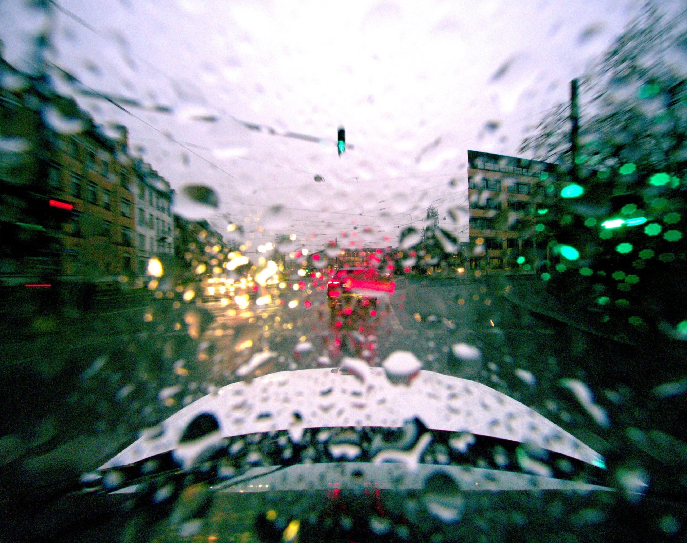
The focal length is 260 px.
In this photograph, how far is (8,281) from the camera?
17.9 m

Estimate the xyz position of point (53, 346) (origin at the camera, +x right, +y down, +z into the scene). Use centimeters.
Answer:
(-607, 155, 528)

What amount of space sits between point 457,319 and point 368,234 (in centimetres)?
387

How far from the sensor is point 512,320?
746 cm

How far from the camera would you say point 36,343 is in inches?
212

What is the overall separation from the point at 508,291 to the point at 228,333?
567 inches

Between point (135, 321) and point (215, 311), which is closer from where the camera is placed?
point (135, 321)

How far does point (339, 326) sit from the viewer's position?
8811mm

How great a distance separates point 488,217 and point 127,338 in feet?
168

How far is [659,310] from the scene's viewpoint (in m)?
6.67

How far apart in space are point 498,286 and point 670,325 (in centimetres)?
1421

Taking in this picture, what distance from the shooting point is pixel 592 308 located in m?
7.89

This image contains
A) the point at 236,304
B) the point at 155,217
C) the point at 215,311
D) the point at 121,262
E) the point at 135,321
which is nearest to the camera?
the point at 135,321

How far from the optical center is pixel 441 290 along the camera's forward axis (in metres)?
16.5

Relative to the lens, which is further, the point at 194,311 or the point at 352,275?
the point at 194,311

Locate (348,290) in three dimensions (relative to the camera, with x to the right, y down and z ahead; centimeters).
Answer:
(2, 69, 892)

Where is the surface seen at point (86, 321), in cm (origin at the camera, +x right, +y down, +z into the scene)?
(-780, 151, 767)

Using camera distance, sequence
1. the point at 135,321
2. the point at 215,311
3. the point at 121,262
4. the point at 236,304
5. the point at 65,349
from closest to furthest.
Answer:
the point at 65,349
the point at 135,321
the point at 215,311
the point at 236,304
the point at 121,262

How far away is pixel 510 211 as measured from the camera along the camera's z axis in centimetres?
4735

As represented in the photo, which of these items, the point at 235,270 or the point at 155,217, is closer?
the point at 235,270

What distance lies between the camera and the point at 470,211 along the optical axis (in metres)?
44.6

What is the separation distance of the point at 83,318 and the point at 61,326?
2.45 m

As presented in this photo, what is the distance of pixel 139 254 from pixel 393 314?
40053mm
